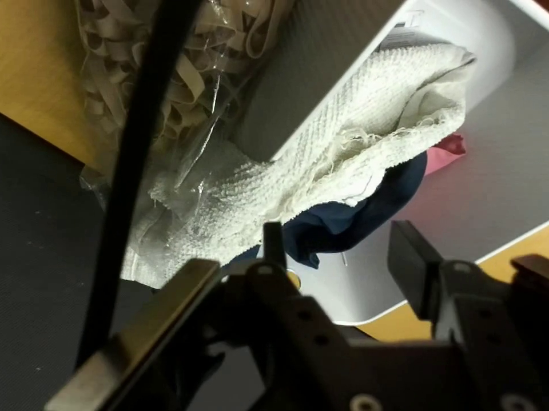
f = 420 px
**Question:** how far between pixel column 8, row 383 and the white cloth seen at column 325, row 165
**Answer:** 45.2 cm

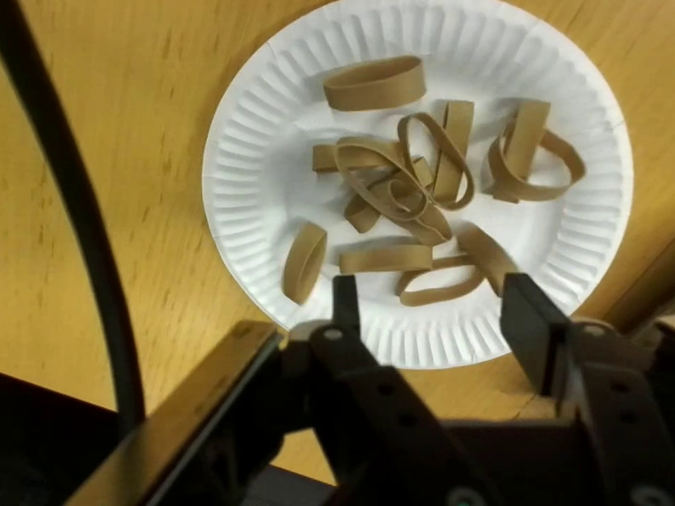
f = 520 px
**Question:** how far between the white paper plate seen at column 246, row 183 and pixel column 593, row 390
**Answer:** 23.4 cm

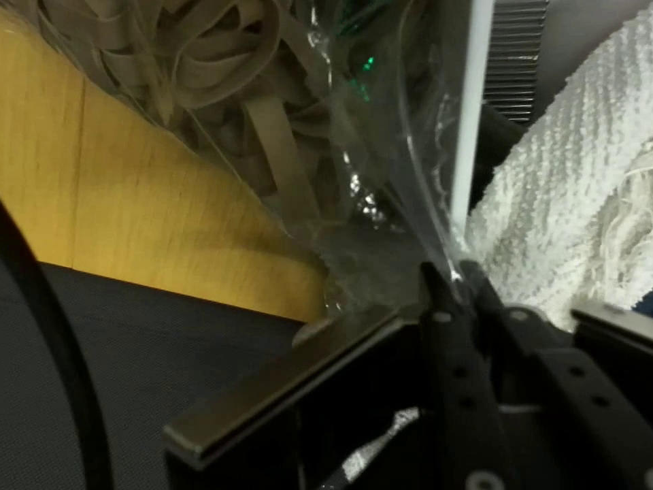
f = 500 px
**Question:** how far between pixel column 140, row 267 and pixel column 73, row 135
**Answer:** 11.4 cm

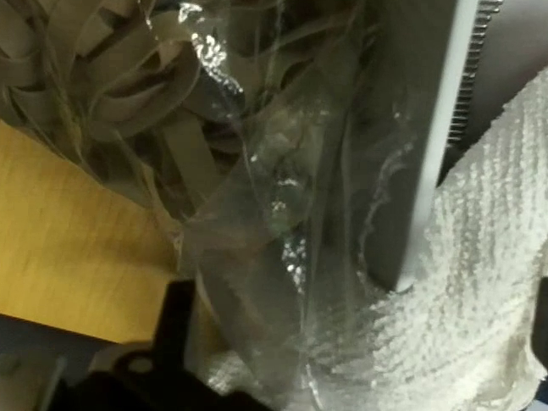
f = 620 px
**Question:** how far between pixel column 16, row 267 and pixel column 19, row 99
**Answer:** 20.8 cm

